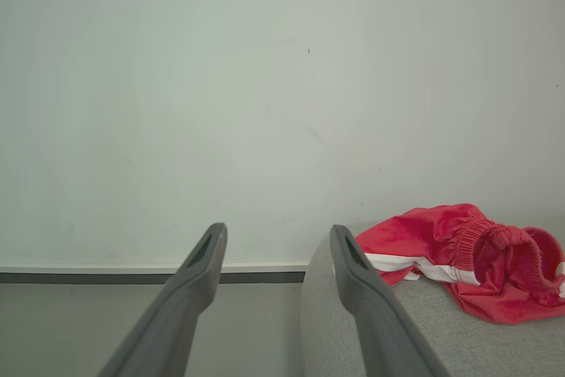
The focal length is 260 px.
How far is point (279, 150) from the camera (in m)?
0.596
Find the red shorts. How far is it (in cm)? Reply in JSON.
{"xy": [455, 253], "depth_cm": 25.8}
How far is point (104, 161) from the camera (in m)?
0.602
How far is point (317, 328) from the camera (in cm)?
34.1
